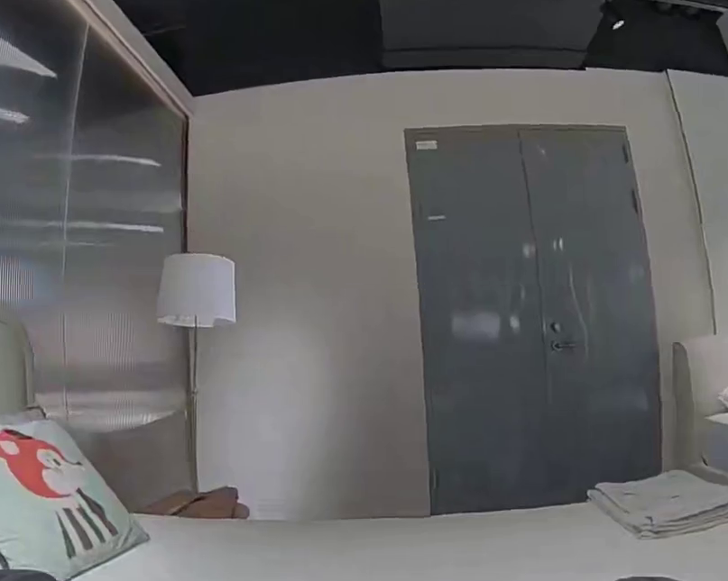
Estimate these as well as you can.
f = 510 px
Measure the surface at 537,415 to the surface at 340,172, straight line.
[1] 4 feet [2] 6 feet [3] 1 foot [4] 2 feet
2
Could you estimate how far the surface at 537,415 is from the camera?
[1] 9 feet [2] 15 feet
1
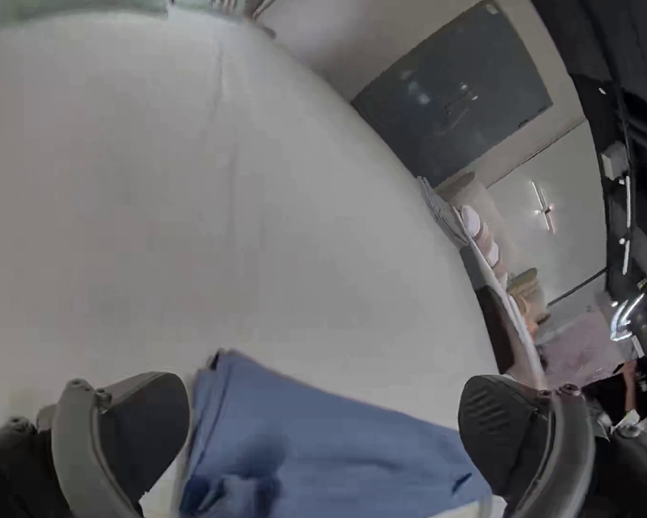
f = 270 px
Measure the surface at 498,262 to the surface at 538,248, straight line.
[1] 4 feet [2] 8 feet
1
Could you estimate how far the surface at 498,262 is from the camera?
[1] 3 feet [2] 4 feet [3] 7 feet [4] 10 feet
4
